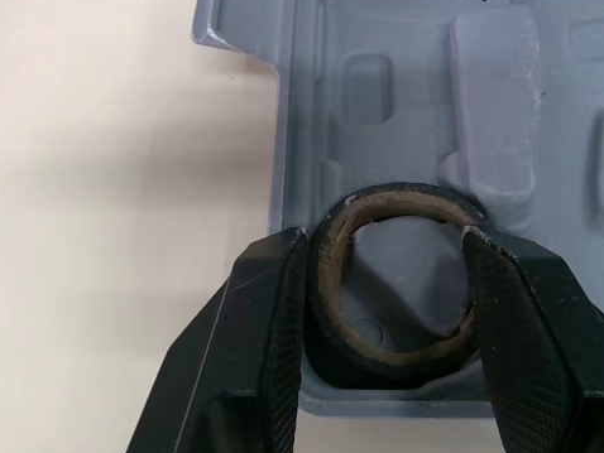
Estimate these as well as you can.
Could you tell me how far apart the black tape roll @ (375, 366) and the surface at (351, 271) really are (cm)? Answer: Somewhere around 2.2 centimetres.
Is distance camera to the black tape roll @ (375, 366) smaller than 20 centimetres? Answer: Yes
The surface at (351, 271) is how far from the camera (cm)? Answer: Approximately 10.8 centimetres.
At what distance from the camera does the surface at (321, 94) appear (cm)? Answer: Around 12.4 centimetres.
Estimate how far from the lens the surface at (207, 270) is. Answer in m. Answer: 0.123 metres from the camera.
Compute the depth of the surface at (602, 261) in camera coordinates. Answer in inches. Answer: Maybe 4.0 inches.
